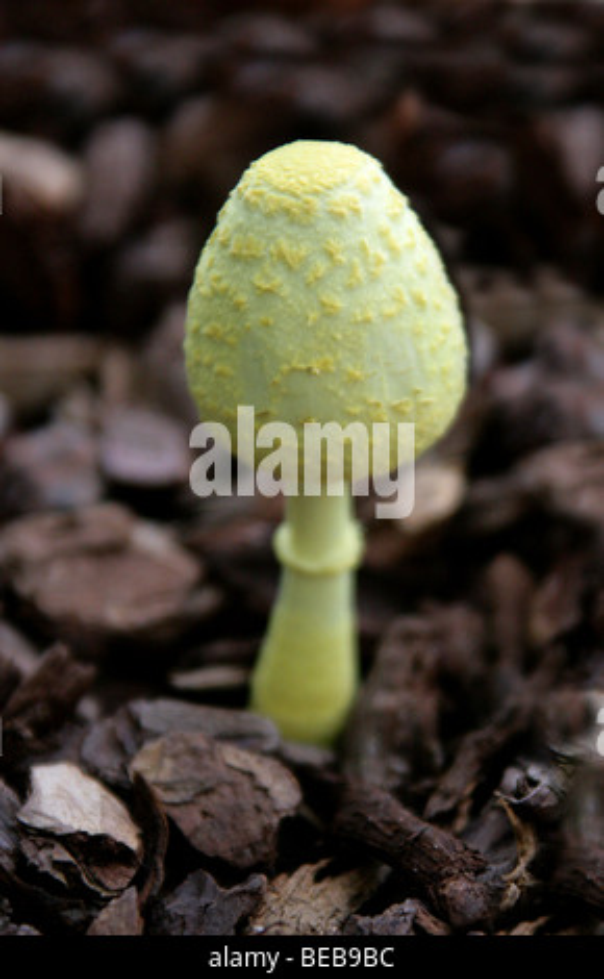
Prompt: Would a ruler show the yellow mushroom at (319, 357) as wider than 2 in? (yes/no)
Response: No

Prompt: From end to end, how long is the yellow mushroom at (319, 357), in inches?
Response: Best guess, 2.2 in.

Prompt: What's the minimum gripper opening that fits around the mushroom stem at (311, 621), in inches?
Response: About 0.4 in.

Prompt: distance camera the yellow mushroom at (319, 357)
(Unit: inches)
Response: 5.7 in from the camera.

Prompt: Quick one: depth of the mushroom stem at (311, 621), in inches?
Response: It's 7.0 in away.

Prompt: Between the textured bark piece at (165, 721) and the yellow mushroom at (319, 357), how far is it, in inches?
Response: Approximately 1.9 in.

